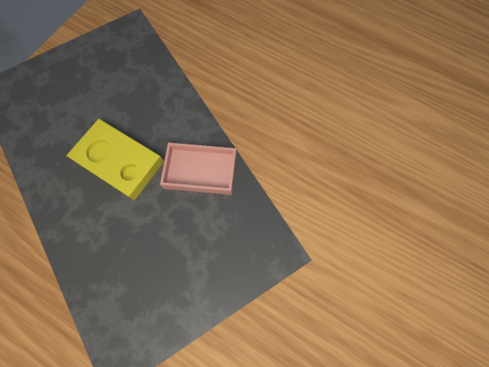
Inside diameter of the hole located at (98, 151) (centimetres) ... 2.9
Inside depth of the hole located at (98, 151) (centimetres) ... 0.6
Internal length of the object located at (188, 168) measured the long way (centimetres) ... 7.5
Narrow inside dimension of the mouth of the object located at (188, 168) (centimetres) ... 4.6
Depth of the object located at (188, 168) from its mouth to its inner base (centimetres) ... 1.3
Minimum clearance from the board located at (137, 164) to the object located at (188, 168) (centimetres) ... 0.6
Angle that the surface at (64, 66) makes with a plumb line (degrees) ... 90
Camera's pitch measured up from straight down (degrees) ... 18
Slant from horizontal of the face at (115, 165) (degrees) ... 0
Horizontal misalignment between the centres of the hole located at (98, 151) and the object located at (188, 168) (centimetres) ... 11.8
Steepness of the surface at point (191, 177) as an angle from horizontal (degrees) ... 0
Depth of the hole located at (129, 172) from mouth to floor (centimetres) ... 0.8
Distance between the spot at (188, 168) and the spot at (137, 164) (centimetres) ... 5.8
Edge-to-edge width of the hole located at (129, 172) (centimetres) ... 2.0
